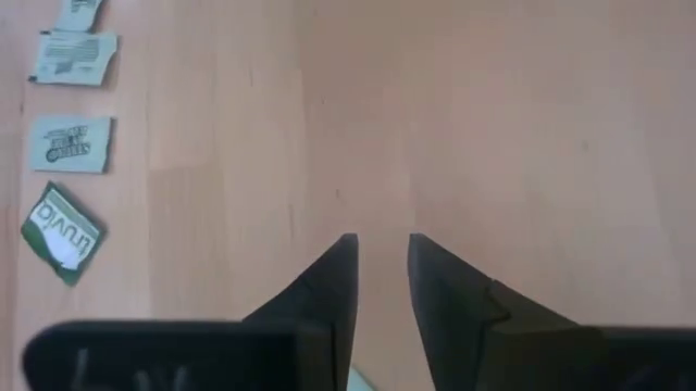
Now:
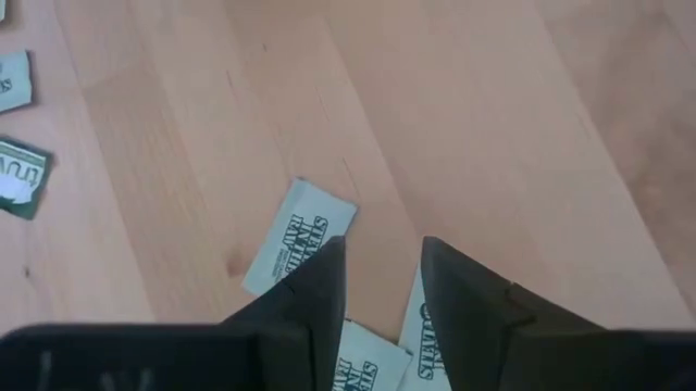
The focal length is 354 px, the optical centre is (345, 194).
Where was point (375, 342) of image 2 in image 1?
out of view
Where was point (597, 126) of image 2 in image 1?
out of view
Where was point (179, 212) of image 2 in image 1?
hidden
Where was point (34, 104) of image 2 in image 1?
[104, 173]
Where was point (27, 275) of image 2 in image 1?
hidden
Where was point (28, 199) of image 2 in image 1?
[75, 267]
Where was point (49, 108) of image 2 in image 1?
[117, 178]
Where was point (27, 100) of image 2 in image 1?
[99, 169]
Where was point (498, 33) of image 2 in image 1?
[616, 263]
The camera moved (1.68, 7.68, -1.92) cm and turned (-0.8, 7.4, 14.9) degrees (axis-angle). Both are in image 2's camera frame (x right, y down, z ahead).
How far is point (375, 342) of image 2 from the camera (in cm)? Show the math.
Match in image 1: out of view, so can't triangulate
Estimated depth ≈ 16.7 cm
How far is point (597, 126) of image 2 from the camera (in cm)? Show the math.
Match in image 1: out of view, so can't triangulate
Estimated depth ≈ 15.9 cm
